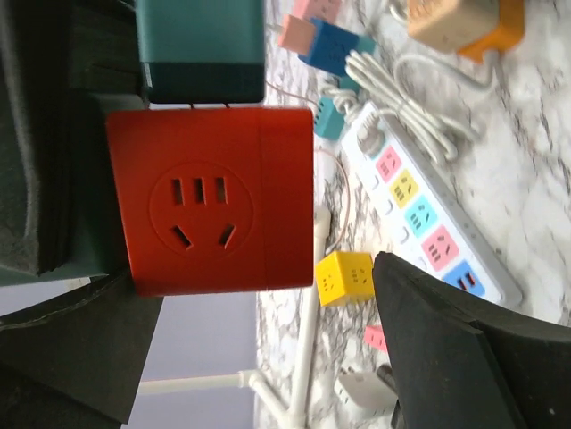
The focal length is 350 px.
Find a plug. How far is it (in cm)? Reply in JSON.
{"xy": [447, 26], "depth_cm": 30.3}
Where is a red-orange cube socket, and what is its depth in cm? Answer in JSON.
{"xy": [215, 182], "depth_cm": 10.5}
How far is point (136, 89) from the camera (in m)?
0.15
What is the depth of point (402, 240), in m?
0.39
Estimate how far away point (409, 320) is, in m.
0.11
